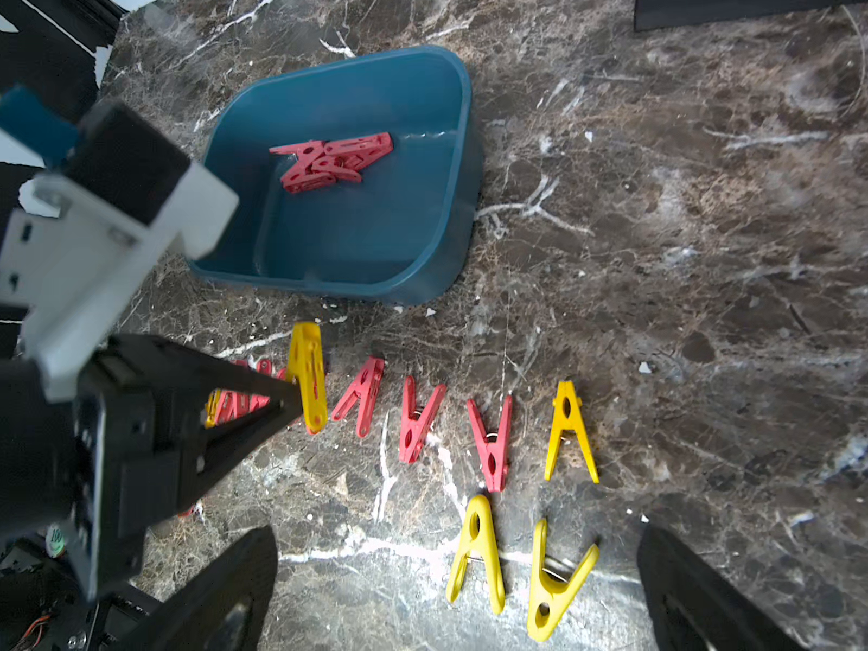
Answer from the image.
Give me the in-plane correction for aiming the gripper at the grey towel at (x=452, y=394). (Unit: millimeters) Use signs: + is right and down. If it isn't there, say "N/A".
N/A
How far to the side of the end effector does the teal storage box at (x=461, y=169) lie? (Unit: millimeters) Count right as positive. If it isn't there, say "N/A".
+2
